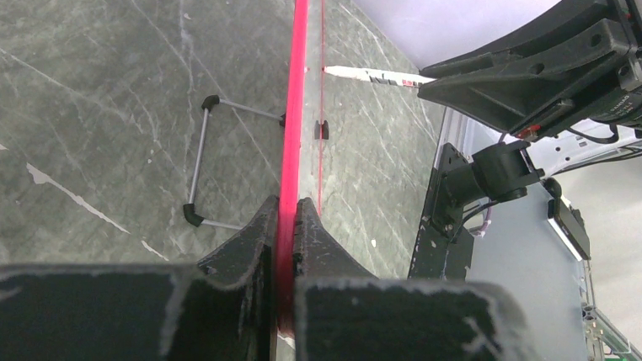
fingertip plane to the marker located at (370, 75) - 0.150 m
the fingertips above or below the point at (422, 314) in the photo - above
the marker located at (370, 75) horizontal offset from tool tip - right: 0.055 m
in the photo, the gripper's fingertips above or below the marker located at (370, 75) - below
